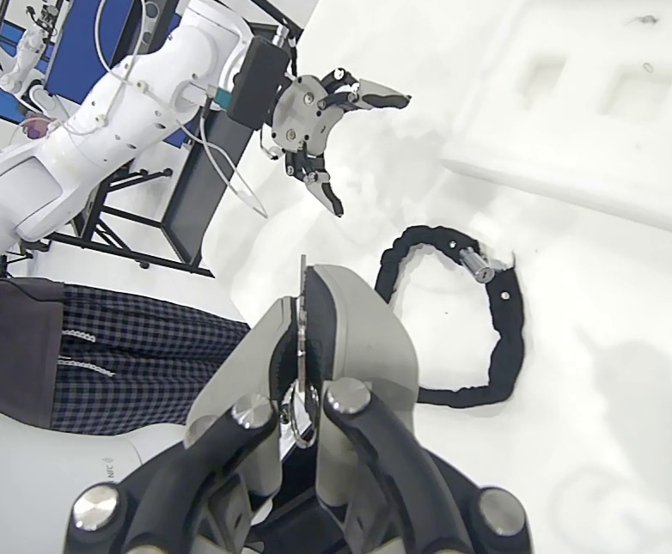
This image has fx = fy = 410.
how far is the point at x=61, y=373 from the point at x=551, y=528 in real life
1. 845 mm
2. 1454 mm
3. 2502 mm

1

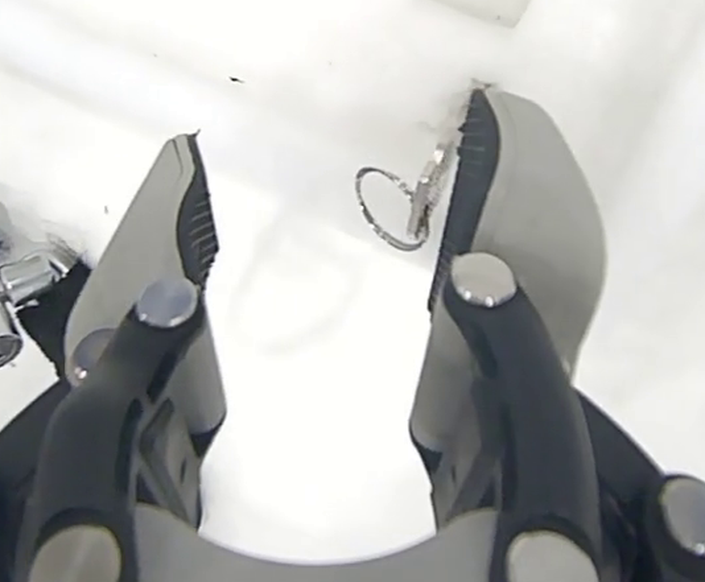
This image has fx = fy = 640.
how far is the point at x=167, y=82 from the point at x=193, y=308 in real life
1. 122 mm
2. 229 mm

1

